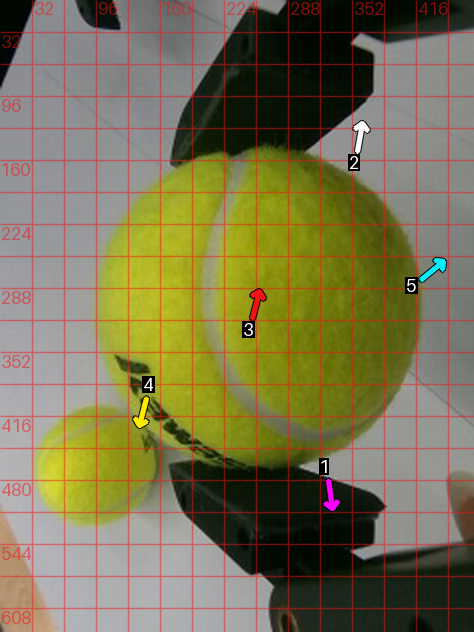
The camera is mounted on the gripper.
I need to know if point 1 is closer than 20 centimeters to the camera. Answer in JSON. {"value": true}
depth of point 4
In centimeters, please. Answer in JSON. {"value_cm": 24.8}
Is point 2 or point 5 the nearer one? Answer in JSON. {"value": "point 5"}
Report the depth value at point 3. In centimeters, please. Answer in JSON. {"value_cm": 7.4}
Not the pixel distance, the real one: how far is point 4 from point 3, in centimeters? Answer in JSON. {"value_cm": 19.7}
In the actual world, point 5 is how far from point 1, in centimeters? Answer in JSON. {"value_cm": 14.7}
